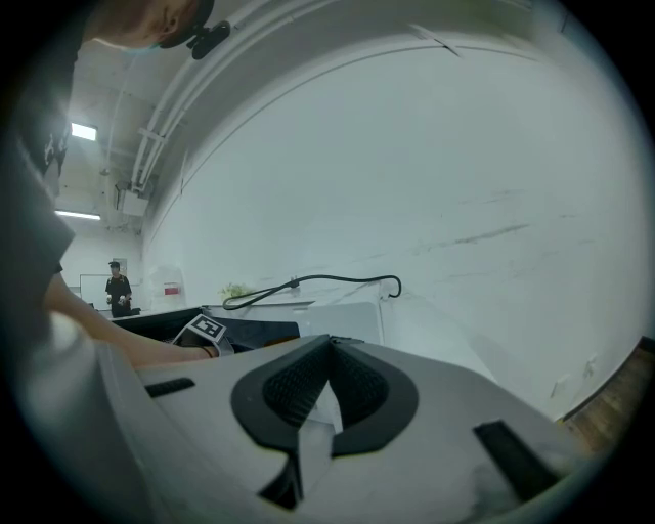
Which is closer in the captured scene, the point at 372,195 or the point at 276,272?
the point at 372,195

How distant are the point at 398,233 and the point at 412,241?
0.168ft

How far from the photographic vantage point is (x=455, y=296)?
0.39 metres

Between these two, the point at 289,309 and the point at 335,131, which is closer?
the point at 289,309

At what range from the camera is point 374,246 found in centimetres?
50.2

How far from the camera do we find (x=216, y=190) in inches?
37.05

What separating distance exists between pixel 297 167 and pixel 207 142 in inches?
60.50

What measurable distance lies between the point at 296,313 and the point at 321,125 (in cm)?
81.9

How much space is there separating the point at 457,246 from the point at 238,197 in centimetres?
107.5

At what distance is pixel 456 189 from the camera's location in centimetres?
39.7

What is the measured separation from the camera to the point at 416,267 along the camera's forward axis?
0.45 metres

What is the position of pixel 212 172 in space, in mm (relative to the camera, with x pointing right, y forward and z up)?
(-965, 1007, 727)

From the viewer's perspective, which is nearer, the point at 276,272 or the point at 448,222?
the point at 448,222

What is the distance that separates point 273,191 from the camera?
27.27 inches

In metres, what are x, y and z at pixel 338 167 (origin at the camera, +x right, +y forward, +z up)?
(0.039, 0.564, 0.370)

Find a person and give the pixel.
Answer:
[119, 288]

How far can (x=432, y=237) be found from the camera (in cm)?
43.0

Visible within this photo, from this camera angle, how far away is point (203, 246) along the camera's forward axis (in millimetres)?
979
